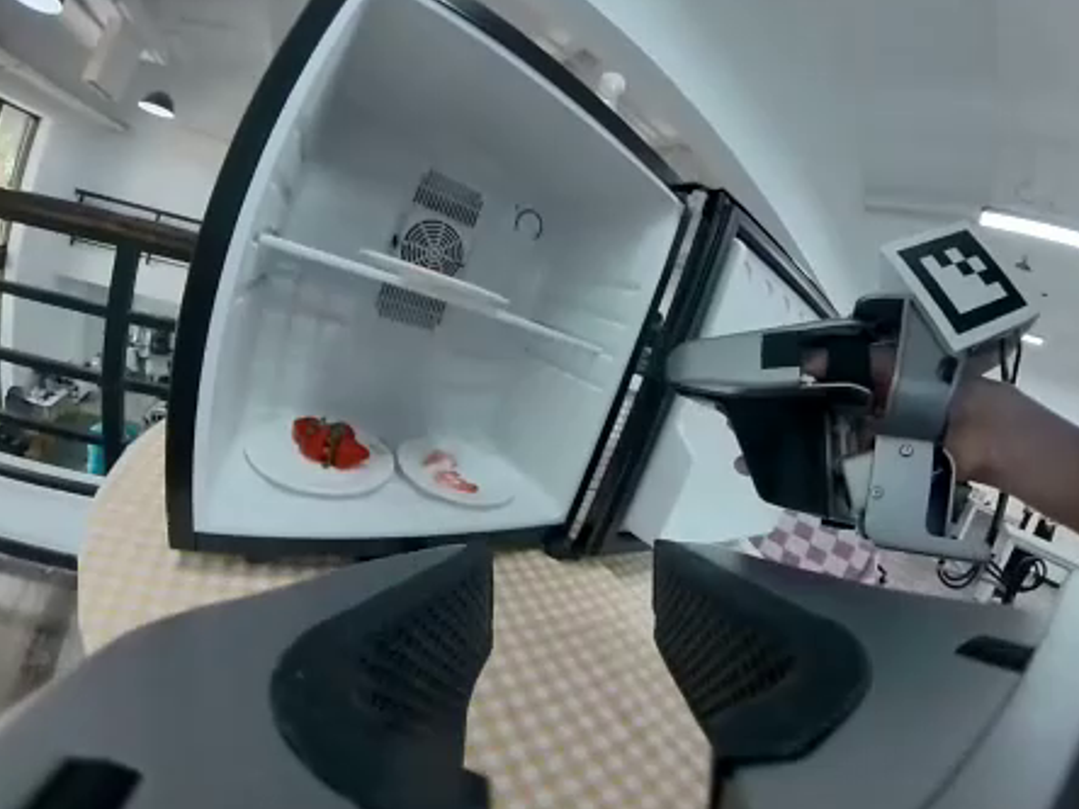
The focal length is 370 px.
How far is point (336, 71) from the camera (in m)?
0.216
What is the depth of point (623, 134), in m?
0.326
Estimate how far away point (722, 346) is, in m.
0.187
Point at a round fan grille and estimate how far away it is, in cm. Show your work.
Pixel: (431, 241)
Edges: (403, 234), (463, 254)
Size in the image = sqrt((463 - 403)**2 + (254 - 234)**2) = 63 px
True size ~ 8.0 cm
Distance = focal length * true size / size in the image = 370 * 8.0 / 63 = 47.0 cm
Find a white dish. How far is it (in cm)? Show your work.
Pixel: (479, 467)
Edges: (397, 456), (515, 485)
Size in the image = sqrt((515 - 397)**2 + (485 - 456)**2) = 122 px
True size ~ 15.0 cm
Distance = focal length * true size / size in the image = 370 * 15.0 / 122 = 45.5 cm
